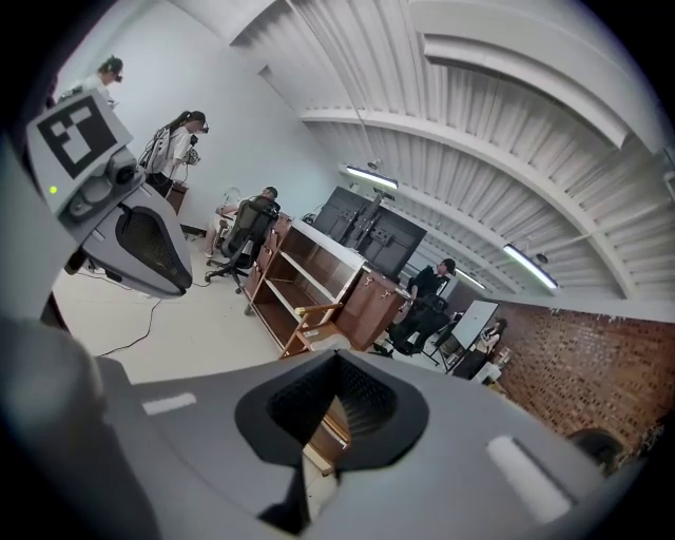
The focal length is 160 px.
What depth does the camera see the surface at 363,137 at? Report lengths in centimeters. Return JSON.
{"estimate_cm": 230.5}
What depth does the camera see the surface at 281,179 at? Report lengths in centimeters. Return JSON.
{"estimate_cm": 281.4}
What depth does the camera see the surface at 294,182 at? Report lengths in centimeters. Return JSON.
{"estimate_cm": 307.0}
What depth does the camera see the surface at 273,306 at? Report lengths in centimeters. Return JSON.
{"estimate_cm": 158.2}
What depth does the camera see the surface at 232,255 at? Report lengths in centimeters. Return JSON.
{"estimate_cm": 148.2}
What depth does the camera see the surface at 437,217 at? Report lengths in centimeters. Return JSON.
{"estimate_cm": 346.5}
